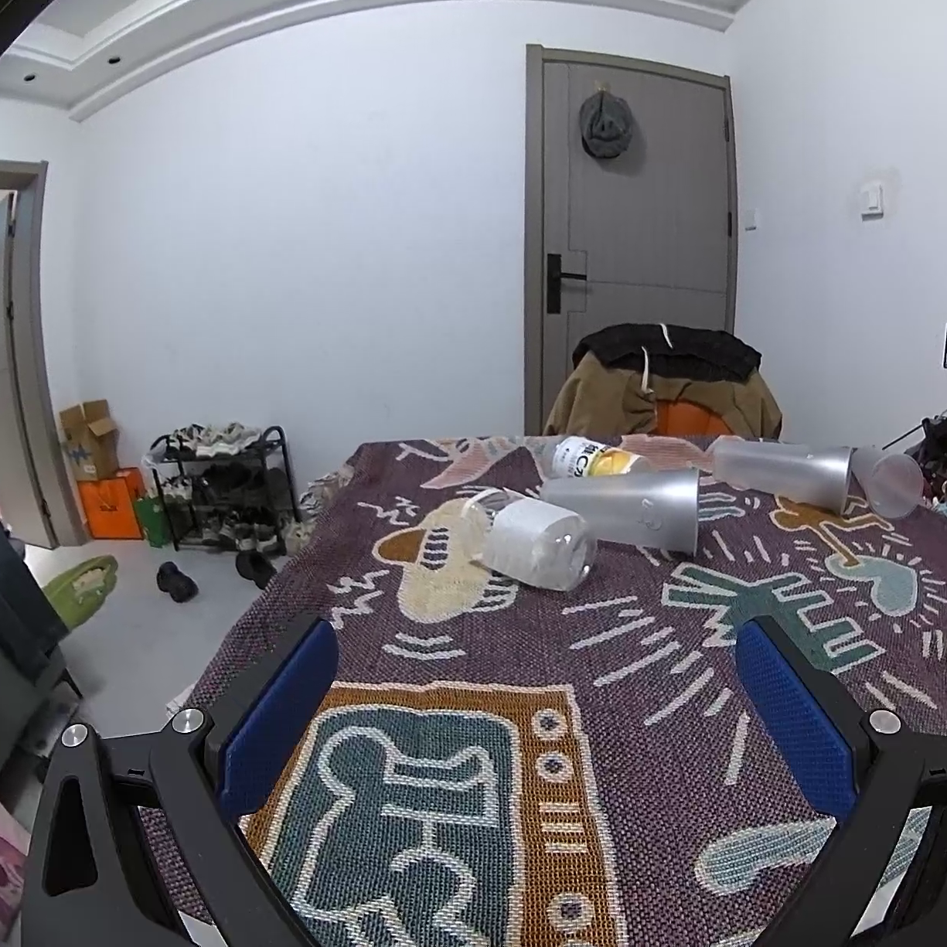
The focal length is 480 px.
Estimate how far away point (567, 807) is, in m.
0.20
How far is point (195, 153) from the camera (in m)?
1.29
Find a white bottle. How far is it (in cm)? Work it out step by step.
Location: (527, 540)
Edges: (463, 517), (592, 563)
Size in the image = √((592 - 463)² + (563 - 517)²) = 137 px
True size ≈ 11.6 cm
Distance = focal length × true size / size in the image = 480 × 11.6 / 137 = 40.6 cm
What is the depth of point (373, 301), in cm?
168.3
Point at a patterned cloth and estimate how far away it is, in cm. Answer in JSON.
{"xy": [514, 764], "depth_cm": 22.9}
